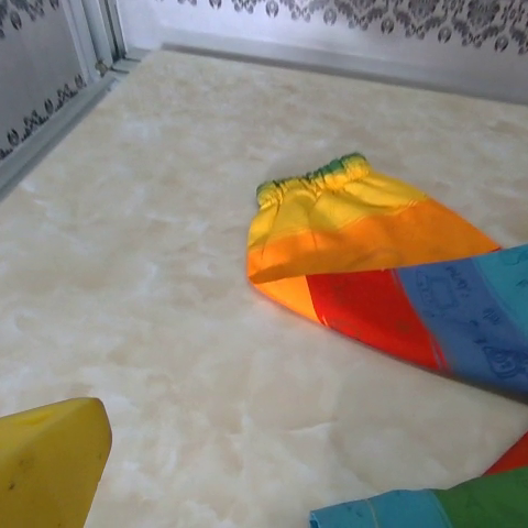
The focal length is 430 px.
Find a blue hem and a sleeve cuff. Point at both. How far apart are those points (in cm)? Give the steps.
Blue hem: at (417, 512), depth ≈ 15.6 cm
Sleeve cuff: at (314, 182), depth ≈ 29.6 cm
Offset across the image ≈ 15.3 cm
Depth offset = 29.6 − 15.6 = 14.0 cm
Straight-line distance = √(offset across the image² + depth offset²) = √(15.3² + 14.0²) = 20.7 cm
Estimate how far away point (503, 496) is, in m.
0.161
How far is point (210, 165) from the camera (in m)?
0.320
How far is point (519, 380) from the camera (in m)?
0.204
